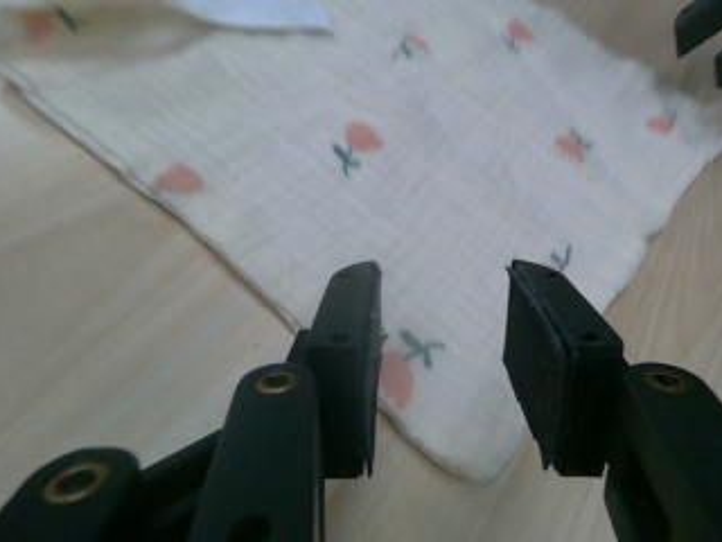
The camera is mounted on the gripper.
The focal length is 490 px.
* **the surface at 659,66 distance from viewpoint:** 12.1 in
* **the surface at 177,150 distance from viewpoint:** 7.3 in
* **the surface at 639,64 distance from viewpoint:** 11.9 in
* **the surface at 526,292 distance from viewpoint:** 3.5 in
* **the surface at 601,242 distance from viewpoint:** 8.1 in
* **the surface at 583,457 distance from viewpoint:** 2.9 in
